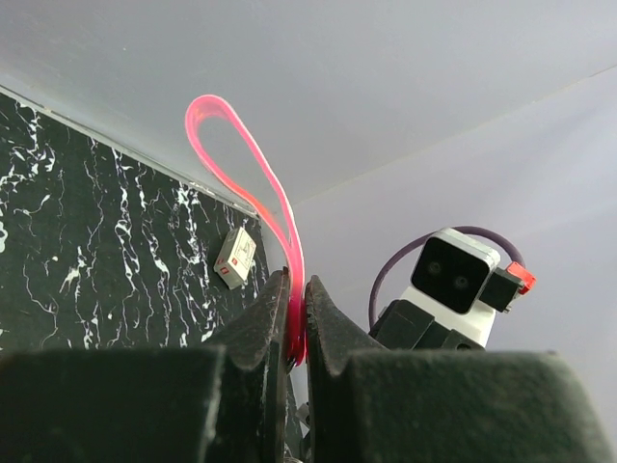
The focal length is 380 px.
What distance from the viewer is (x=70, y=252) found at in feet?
1.430

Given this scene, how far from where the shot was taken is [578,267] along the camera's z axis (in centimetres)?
64.2

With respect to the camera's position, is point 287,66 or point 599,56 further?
point 599,56

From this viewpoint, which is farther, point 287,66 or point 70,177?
point 287,66

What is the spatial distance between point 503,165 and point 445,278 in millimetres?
609

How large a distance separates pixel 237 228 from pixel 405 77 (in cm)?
43.3

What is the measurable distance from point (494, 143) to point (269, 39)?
506 millimetres

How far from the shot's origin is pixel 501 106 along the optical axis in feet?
2.464

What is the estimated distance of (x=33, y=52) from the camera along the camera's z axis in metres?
0.434

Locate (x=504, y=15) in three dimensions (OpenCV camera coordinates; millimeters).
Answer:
(298, -320, 547)

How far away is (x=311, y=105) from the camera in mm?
639

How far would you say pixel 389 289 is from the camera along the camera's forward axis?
2.541 ft

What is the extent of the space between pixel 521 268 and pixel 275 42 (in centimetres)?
42.7

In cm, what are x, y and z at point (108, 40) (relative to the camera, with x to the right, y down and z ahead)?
(-23.2, -23.2, 44.9)

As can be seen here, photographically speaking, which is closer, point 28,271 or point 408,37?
point 28,271

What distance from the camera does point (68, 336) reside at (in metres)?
0.397

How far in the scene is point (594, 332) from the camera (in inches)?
24.02
